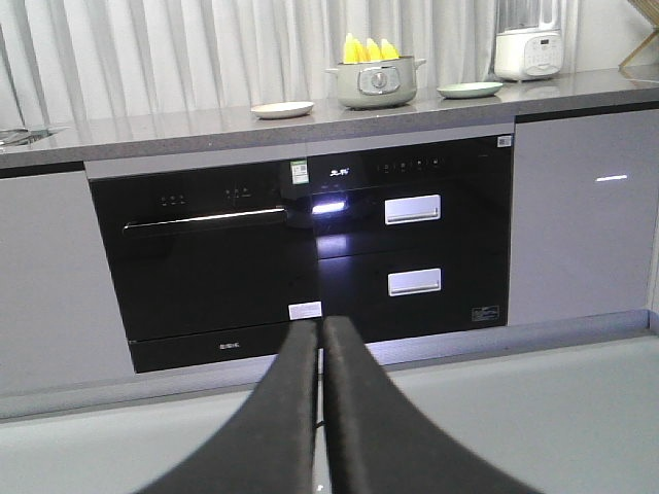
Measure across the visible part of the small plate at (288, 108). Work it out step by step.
True size ≈ 17.2 cm
Opposite edges: (252, 112), (311, 107)
Apparent size = √((311 - 252)² + (112 - 107)²) = 59 px
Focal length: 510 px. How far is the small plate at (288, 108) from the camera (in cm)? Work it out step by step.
Depth = focal length × true size / apparent size = 510 × 17.2 / 59 = 148.7 cm
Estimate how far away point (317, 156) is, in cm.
140.7
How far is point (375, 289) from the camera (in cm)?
157.1
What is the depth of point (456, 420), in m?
1.418
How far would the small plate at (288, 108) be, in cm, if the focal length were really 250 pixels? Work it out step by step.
Depth = focal length × true size / apparent size = 250 × 17.2 / 59 = 72.9 cm
